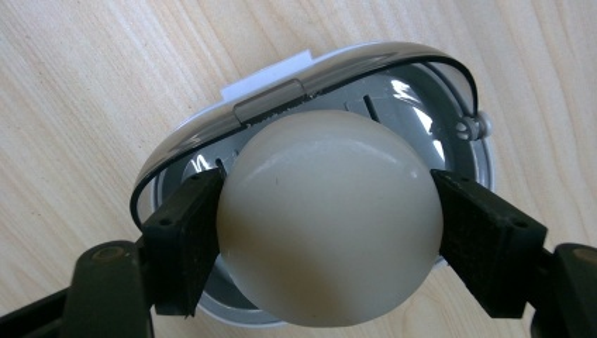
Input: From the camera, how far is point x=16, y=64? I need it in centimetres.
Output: 14.0 cm
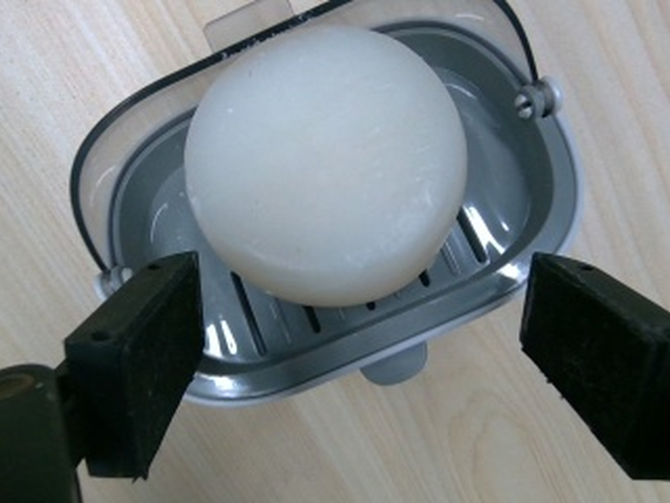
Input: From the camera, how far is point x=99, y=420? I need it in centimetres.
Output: 6.5 cm
